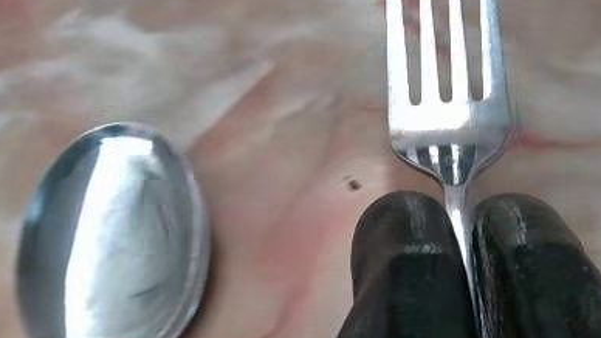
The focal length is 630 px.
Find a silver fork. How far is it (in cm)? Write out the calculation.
Position in the image: (451, 137)
Edge pixels: (387, 118), (510, 104)
Apparent size = √((510 − 387)² + (118 − 104)²) = 124 px
Real size ≈ 2.6 cm
Depth = focal length × real size / apparent size = 630 × 2.6 / 124 = 13.2 cm
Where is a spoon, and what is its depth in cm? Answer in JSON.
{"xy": [113, 237], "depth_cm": 13.1}
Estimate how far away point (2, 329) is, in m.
0.141
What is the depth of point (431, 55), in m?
0.142
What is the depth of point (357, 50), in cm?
19.3
